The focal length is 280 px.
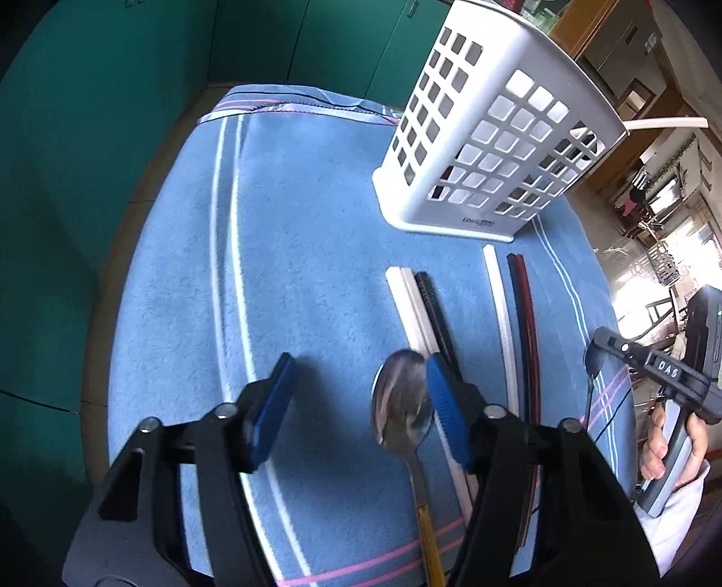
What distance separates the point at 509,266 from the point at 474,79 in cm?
16.1

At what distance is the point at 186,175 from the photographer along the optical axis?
15.2 cm

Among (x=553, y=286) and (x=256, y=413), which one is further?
(x=553, y=286)

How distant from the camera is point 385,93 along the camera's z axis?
1.236 m

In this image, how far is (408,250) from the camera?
0.184 metres

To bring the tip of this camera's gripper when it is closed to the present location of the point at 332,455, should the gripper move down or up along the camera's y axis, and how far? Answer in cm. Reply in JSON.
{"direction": "down", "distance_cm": 4.3}

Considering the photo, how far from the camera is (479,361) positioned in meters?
0.162

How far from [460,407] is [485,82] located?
13.5 centimetres

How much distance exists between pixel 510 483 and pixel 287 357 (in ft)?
0.318

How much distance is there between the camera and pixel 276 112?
0.679 ft

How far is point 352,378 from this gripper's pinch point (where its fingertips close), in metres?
0.011

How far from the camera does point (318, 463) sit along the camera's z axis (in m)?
0.106

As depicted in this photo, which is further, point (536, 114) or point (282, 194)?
point (282, 194)

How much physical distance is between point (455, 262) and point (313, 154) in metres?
0.135

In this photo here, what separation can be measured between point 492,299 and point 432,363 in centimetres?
10.8

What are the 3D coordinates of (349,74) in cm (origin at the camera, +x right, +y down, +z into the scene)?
(-5.9, -107.4, 111.0)

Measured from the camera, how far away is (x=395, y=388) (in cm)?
12.1

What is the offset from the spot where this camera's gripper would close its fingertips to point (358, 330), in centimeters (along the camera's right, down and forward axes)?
(-0.1, -1.2, 1.5)

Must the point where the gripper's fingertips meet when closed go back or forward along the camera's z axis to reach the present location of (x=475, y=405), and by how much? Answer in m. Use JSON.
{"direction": "back", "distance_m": 0.052}

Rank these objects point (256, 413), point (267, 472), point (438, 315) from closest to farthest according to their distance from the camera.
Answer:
1. point (256, 413)
2. point (267, 472)
3. point (438, 315)

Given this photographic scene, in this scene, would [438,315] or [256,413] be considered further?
[438,315]

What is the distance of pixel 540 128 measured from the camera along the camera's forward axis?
114mm

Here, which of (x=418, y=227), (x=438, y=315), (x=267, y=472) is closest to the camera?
(x=267, y=472)

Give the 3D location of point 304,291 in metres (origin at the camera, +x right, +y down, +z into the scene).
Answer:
(-0.030, 0.003, 0.145)

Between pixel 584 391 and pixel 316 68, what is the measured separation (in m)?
1.524

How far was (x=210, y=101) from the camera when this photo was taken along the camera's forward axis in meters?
0.923

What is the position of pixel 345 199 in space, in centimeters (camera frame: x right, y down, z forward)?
(-1.1, -6.0, 18.5)
